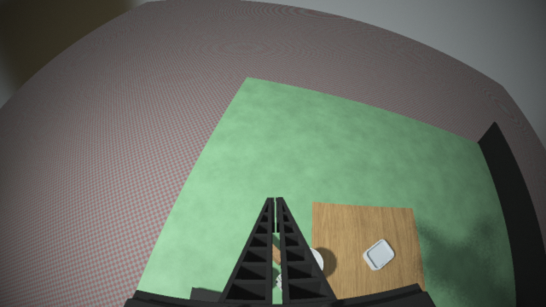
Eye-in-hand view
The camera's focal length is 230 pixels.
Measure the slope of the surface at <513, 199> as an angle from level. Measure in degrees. ~90°
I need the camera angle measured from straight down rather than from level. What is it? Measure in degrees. ~39°
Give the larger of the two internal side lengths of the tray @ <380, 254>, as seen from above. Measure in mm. ~66 mm
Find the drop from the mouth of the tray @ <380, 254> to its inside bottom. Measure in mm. ~11 mm
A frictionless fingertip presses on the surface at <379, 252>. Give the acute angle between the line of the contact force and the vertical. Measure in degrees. ~0°
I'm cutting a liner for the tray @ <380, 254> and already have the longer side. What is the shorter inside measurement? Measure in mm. ~51 mm
